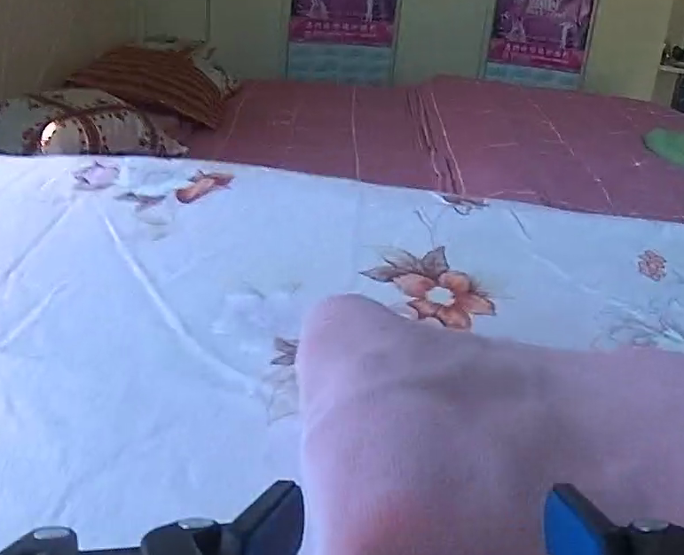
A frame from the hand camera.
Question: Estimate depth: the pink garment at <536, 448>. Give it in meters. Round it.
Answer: Close to 0.2 metres.

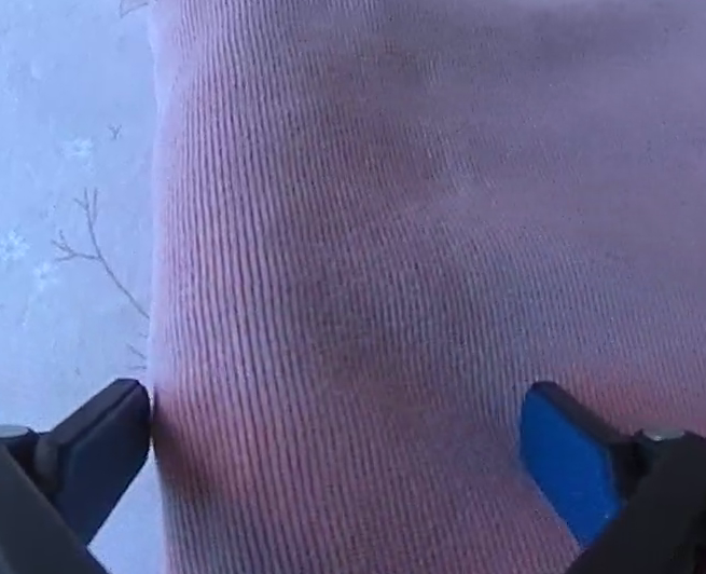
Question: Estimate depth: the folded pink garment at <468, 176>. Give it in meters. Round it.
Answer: Close to 0.2 metres.

